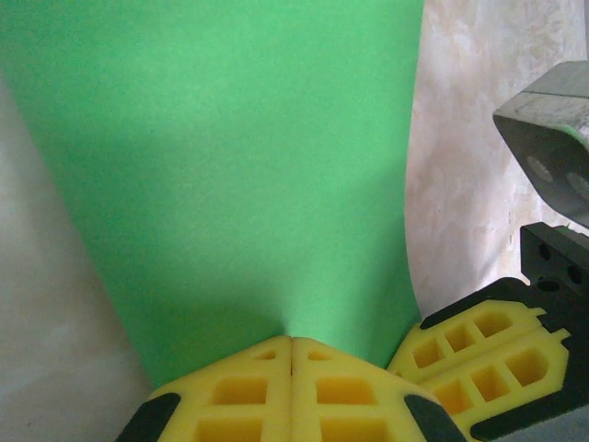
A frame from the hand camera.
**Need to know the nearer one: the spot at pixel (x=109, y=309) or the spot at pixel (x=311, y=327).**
the spot at pixel (x=109, y=309)

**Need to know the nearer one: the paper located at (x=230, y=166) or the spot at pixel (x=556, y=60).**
the paper located at (x=230, y=166)

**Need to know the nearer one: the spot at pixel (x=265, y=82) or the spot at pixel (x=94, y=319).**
the spot at pixel (x=94, y=319)

